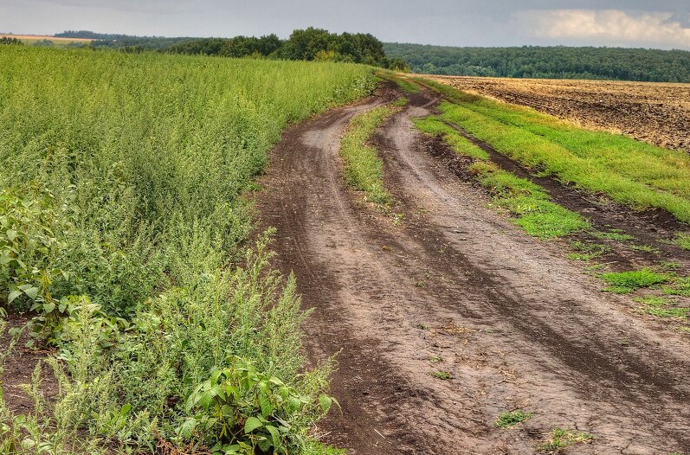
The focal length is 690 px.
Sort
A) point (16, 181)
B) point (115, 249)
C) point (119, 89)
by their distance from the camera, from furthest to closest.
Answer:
point (119, 89) > point (16, 181) > point (115, 249)

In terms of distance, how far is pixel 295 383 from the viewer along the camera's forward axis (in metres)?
5.47

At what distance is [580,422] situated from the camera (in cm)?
584

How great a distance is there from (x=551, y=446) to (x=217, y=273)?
302 centimetres

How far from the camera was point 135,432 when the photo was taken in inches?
184

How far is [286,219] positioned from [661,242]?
6.50m

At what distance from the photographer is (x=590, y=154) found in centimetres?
2093

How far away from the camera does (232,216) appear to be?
31.3 feet

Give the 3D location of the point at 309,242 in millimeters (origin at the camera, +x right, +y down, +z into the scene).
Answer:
(-570, 238, 10950)

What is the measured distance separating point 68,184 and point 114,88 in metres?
10.9

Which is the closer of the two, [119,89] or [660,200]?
[660,200]

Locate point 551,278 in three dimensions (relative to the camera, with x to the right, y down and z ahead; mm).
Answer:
(2901, 719, 9870)

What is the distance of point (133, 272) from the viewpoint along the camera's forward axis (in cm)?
650

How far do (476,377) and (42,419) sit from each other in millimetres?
3888

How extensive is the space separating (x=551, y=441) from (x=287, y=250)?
567 centimetres

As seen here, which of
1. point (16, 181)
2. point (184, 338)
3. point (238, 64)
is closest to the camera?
point (184, 338)

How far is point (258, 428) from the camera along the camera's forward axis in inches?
187

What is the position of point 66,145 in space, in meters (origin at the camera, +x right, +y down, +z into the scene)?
(-4.74, -1.39, 11.48)

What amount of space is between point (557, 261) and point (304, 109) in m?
18.7

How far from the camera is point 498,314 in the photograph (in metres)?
8.36

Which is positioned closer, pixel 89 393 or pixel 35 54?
pixel 89 393

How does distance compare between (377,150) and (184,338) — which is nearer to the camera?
(184,338)

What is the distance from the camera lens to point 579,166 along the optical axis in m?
18.4
